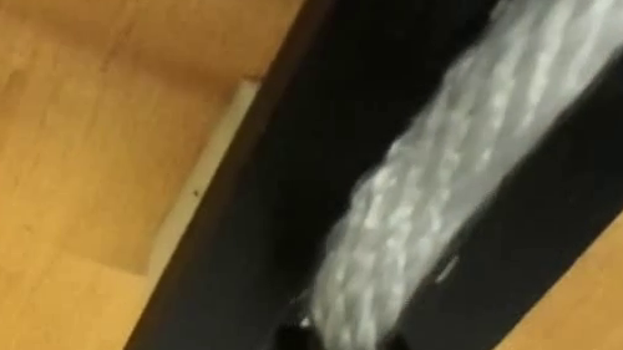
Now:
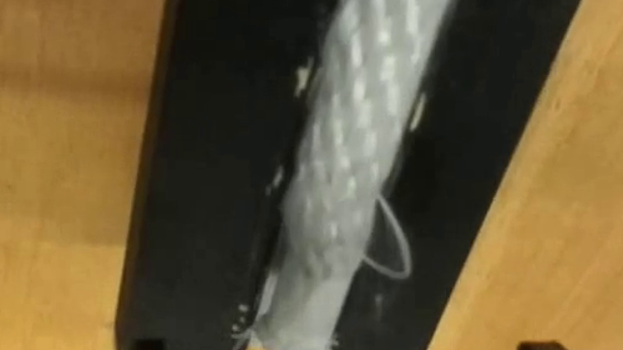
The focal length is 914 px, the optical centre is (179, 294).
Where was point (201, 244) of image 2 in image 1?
out of view
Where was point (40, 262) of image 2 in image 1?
[38, 295]
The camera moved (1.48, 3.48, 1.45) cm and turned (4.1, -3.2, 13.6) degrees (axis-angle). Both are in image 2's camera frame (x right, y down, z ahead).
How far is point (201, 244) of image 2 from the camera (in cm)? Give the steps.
In image 1: out of view, so can't triangulate
Depth ≈ 17.3 cm
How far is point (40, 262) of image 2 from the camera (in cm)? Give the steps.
In image 1: (38, 295)
Lens distortion: small
With the camera's turn undone = (38, 295) rotated by (-4.1, 3.2, -13.6) degrees = (101, 387)
Parallax in y = 387 − 262 = 125 px
Pixels from centre = 387 − 294 = 93 px
Depth = (focal length × move down − pixels from centre × move ahead) / parallax = (914 × 3.48 − 93 × 1.45) / 125 = (3180.72 − 134.85) / 125 = 3045.87 / 125 = 24.4 cm
